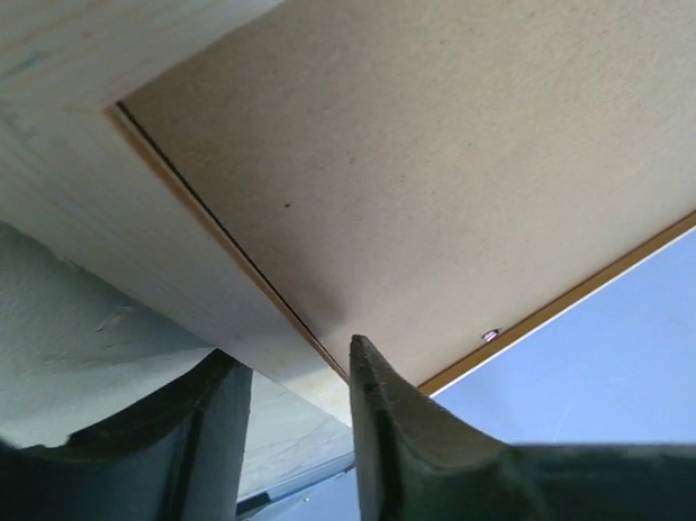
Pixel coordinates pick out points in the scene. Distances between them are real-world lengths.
- distance from point [688, 84] to point [317, 80]? No need to be exact. Use a full sentence.
- The distance separating point [688, 84] and point [317, 80] is roughly 14 centimeters.
- How far are point [529, 392] and point [313, 234] from each other? No need to be exact. Use a full sentence.
- Taking depth into account, point [529, 392] and point [313, 234] are 49 centimeters apart.
- depth check: point [588, 148] vs point [313, 234], which is farther
Use a full sentence.
- Ranking point [588, 148] and point [313, 234] by depth, the farther comes out as point [588, 148].
- Report the depth value at point [688, 84]. No need to be exact. Use a full sentence.
- In this image, the depth of point [688, 84] is roughly 15 centimeters.
- Let me check the distance from point [262, 345] to point [588, 148]. No need to be exact. Use a full sentence.
- A straight line from point [262, 345] to point [588, 148] would be 12 centimeters long.
- Tell me the distance from the viewpoint to point [317, 80]. No need to be exact. Use a full sentence.
- The distance between the lens and point [317, 80] is 7 centimeters.
- Camera-wise, point [262, 345] or point [529, 392], which is closer? Use a full sentence.
- Of point [262, 345] and point [529, 392], the shallower in depth is point [262, 345].
